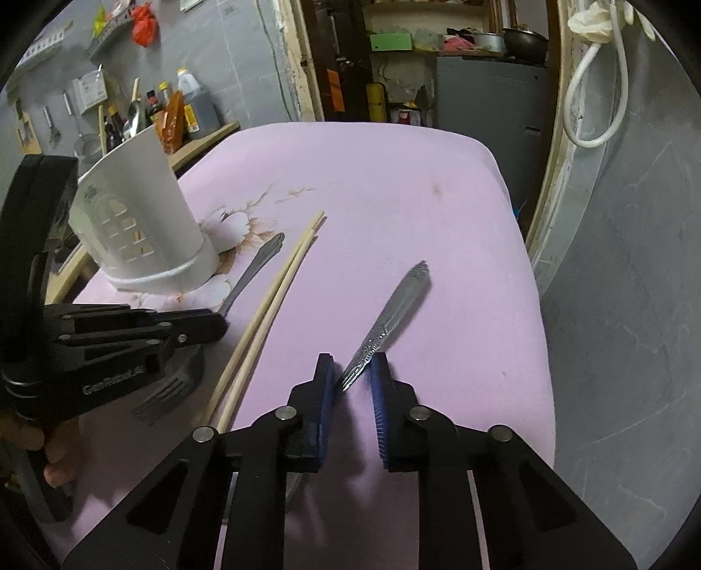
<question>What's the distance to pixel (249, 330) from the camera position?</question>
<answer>155 mm.</answer>
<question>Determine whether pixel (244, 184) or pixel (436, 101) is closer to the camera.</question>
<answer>Pixel (244, 184).</answer>
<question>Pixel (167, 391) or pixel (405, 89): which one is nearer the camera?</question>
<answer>Pixel (167, 391).</answer>
